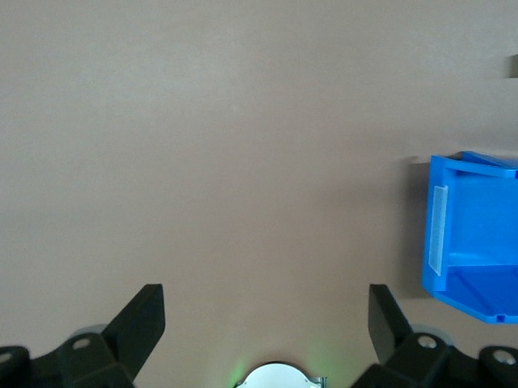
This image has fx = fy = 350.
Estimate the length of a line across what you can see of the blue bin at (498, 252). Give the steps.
Physical size ≈ 25.3 cm
Opposite edges: (498, 158), (498, 322)
Size in the image = 322 - 158 = 164 px
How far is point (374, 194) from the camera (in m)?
0.637
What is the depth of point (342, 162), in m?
0.625
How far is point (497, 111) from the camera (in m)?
0.602
